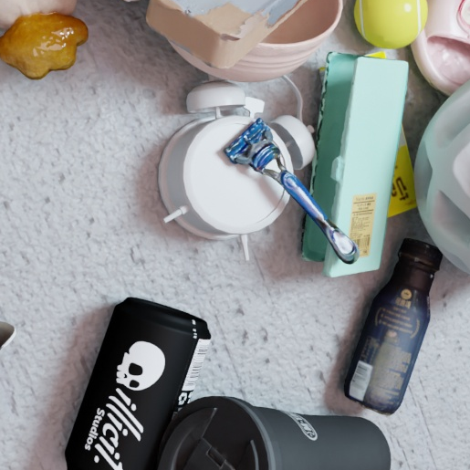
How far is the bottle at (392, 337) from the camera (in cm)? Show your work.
Endpoints: (423, 241), (366, 408)
Physical size ≈ 16.3 cm
Apparent size = sqrt((423 - 366)^2 + (408 - 241)^2) = 176 px
Focal length ≈ 840 px
Distance = focal length * physical size / apparent size = 840 * 16.3 / 176 = 77.8 cm
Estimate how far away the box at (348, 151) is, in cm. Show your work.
Endpoints: (366, 56), (340, 276)
Physical size ≈ 18.7 cm
Apparent size = sqrt((366 - 340)^2 + (276 - 56)^2) = 222 px
Distance = focal length * physical size / apparent size = 840 * 18.7 / 222 = 70.8 cm
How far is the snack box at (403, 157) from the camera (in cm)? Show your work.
Endpoints: (381, 50), (403, 213)
Physical size ≈ 15.2 cm
Apparent size = sqrt((403 - 381)^2 + (213 - 50)^2) = 164 px
Distance = focal length * physical size / apparent size = 840 * 15.2 / 164 = 77.9 cm
